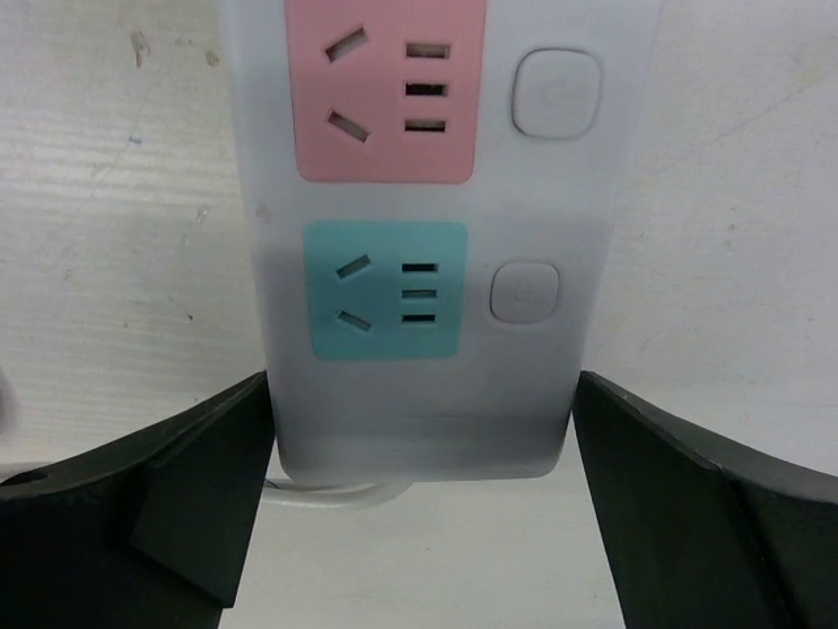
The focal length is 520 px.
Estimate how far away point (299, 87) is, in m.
0.086
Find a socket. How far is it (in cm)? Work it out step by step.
Pixel: (385, 71)
Endpoints: (291, 91), (479, 91)
Apparent span = 479 - 291 = 188 px
True span ≈ 3.2 cm
Depth = focal length × true span / apparent span = 520 × 3.2 / 188 = 8.9 cm
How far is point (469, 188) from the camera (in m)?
0.095
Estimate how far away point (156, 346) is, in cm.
14.8
